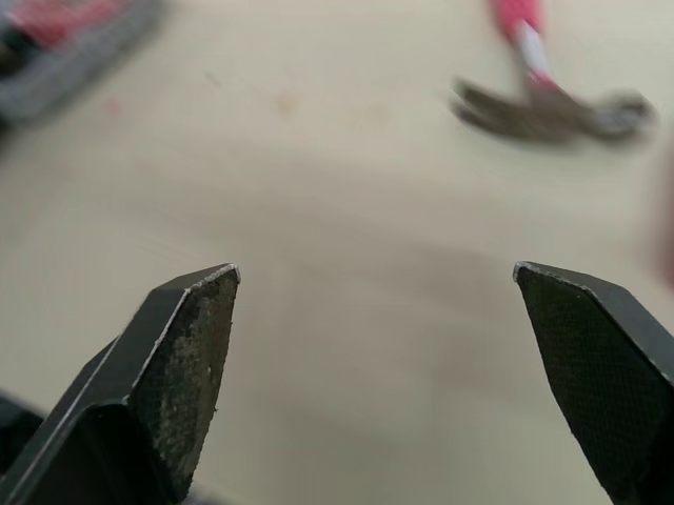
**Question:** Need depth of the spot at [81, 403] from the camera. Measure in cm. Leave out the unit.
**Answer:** 5.4

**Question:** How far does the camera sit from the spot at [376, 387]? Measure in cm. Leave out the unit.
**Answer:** 10.2

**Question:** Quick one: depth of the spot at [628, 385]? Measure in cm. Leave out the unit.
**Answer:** 6.2

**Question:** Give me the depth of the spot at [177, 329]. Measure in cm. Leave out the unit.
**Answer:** 6.7

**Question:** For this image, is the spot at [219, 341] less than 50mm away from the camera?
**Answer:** no

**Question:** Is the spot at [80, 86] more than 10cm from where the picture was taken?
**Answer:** yes

